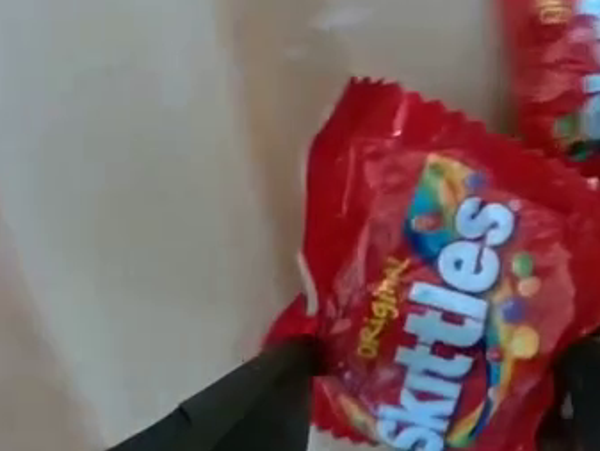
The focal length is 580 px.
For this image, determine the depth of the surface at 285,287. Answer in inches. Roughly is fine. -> 5
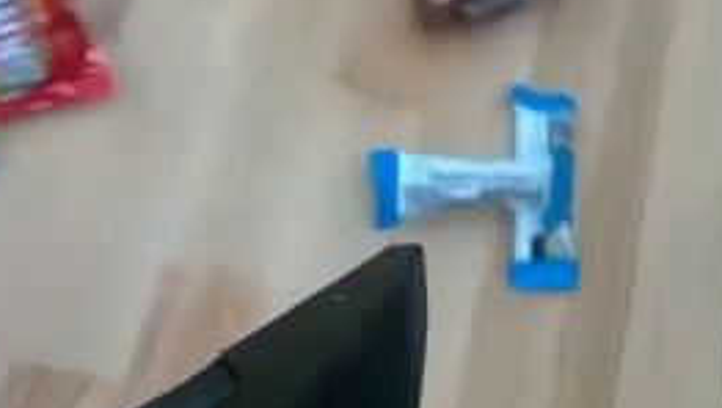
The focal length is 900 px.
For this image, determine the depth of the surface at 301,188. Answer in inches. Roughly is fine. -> 16
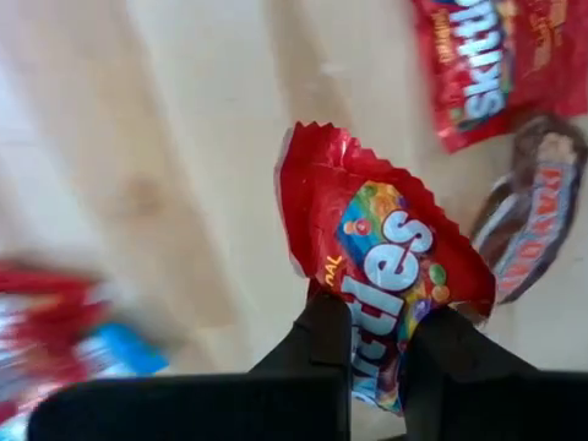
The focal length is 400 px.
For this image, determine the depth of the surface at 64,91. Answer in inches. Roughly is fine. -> 6
